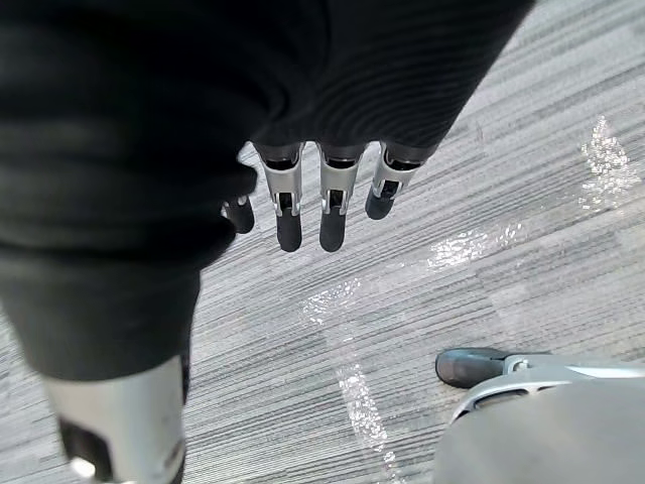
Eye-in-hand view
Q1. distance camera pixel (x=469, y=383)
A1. Close to 47.4 centimetres.

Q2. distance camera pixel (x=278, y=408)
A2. Close to 61.1 centimetres.

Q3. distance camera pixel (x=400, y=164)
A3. Close to 12.0 centimetres.

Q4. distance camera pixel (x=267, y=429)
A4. Close to 61.3 centimetres.

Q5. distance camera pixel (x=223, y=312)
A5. Close to 69.8 centimetres.

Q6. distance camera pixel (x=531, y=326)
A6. Close to 48.7 centimetres.

